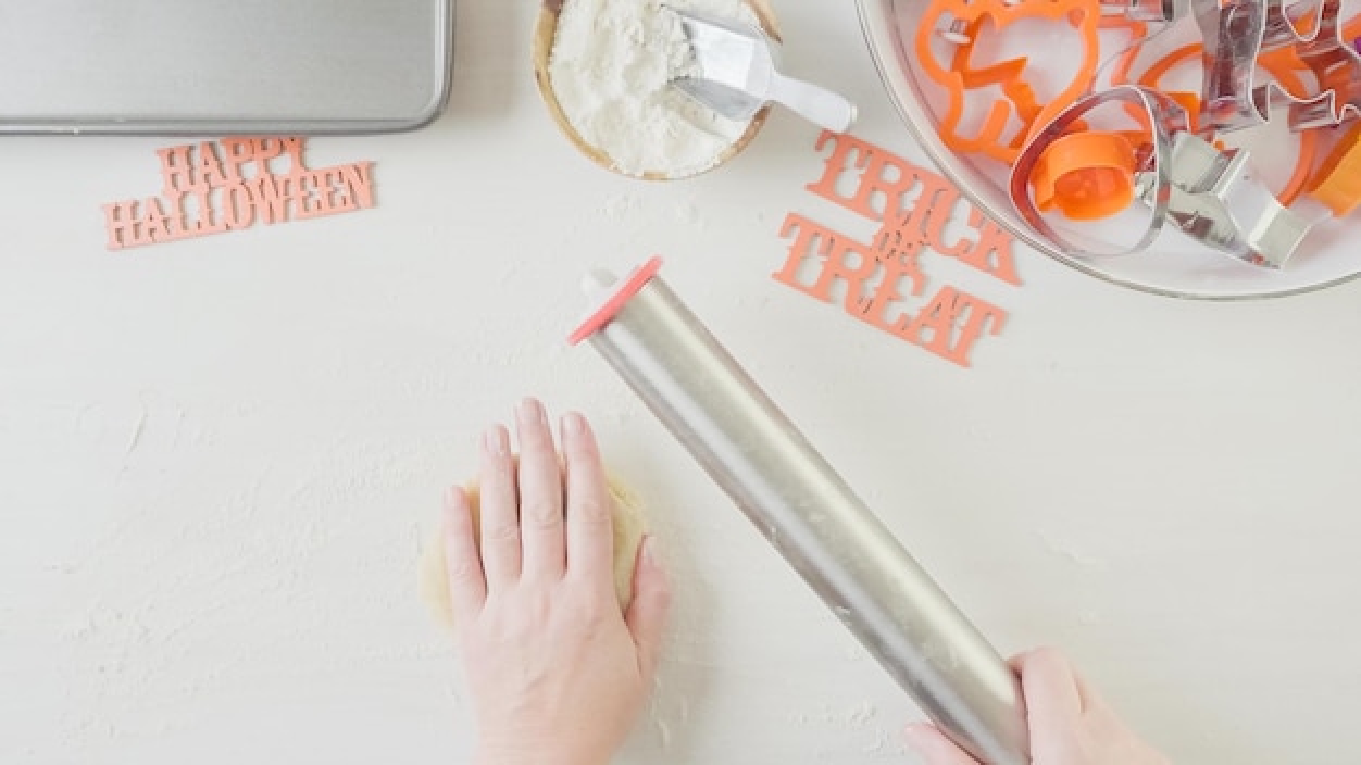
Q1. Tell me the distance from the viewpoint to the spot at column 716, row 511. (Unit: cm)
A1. The spot at column 716, row 511 sits about 95.8 centimeters away.

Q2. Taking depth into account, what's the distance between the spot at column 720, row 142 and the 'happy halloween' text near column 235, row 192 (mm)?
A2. approx 258 millimeters

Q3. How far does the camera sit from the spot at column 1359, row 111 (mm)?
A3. It's roughly 884 millimeters from the lens.

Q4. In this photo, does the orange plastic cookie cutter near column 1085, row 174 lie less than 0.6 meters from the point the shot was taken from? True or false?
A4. false

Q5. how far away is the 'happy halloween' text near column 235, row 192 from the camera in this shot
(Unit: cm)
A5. Maybe 95.3 centimeters.

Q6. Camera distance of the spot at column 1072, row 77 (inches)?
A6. I'd estimate 36.3 inches.

